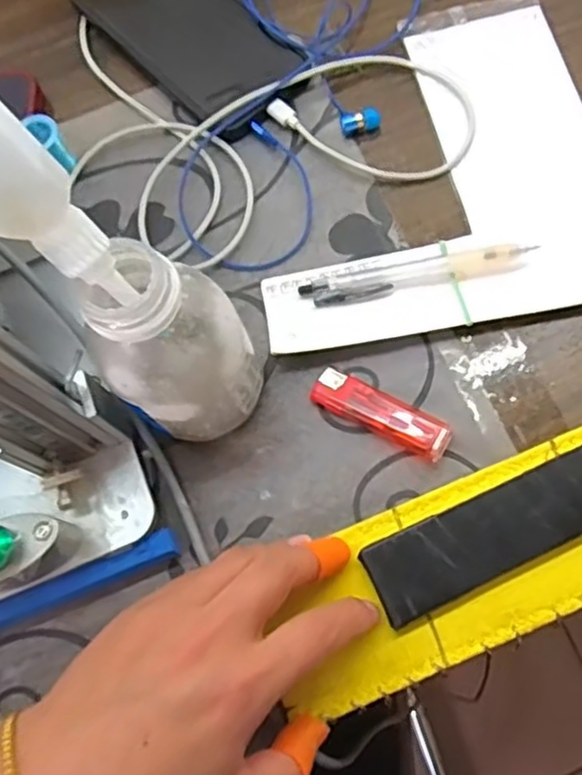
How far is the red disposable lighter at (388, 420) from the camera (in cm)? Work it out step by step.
Endpoints: (315, 381), (447, 447)
Physical size ≈ 8.1 cm
Size in the image = √((447 − 315)² + (447 − 381)²) = 148 px
Focal length ≈ 690 px
Depth = focal length × physical size ÷ size in the image = 690 × 8.1 ÷ 148 = 37.8 cm
